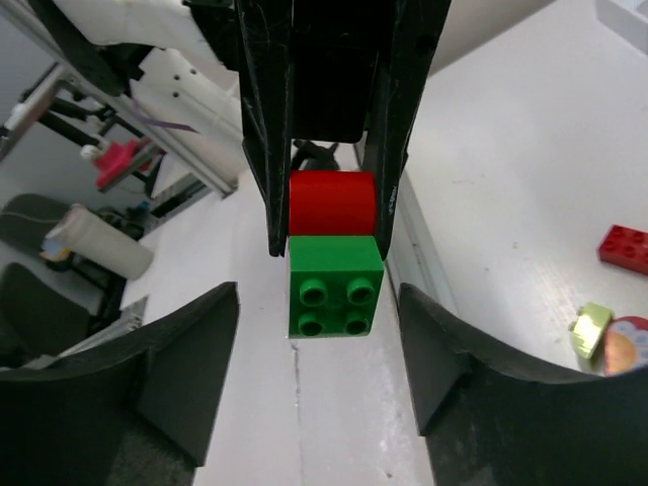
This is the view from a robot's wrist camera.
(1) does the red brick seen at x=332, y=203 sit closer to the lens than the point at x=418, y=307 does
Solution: no
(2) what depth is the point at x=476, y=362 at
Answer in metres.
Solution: approximately 0.076 m
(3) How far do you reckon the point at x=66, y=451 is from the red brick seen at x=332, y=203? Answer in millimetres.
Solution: approximately 105 mm
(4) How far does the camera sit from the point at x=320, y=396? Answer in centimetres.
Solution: approximately 46.5 cm
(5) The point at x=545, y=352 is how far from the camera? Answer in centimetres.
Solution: approximately 36.0 cm
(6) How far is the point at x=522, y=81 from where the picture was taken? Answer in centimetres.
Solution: approximately 56.3 cm
